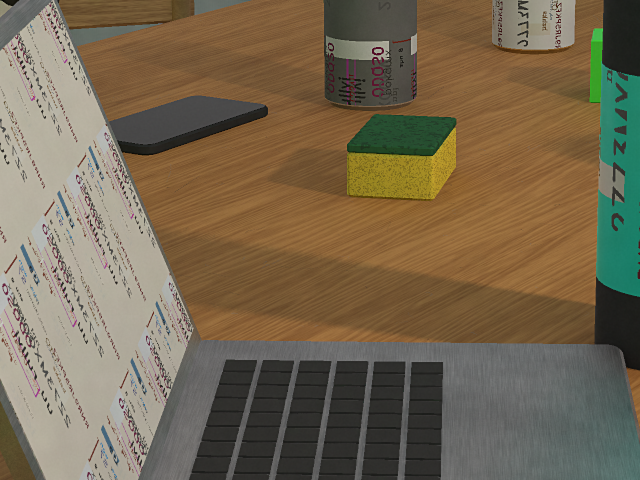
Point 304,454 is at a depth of 98.0 centimeters.
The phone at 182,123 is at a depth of 163.7 centimeters.
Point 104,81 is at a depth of 182.5 centimeters.
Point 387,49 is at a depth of 169.2 centimeters.
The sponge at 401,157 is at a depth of 144.1 centimeters.
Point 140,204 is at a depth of 111.2 centimeters.
